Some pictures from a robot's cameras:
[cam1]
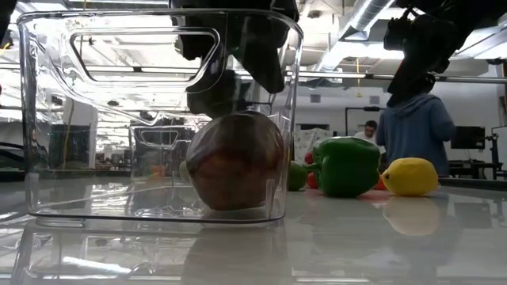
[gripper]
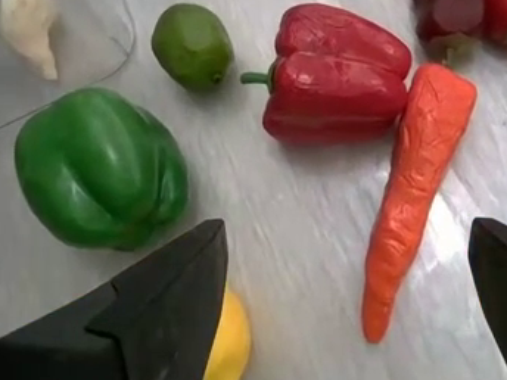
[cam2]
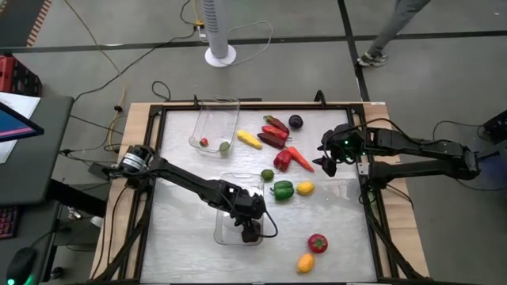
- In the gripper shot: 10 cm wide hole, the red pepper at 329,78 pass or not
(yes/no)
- yes
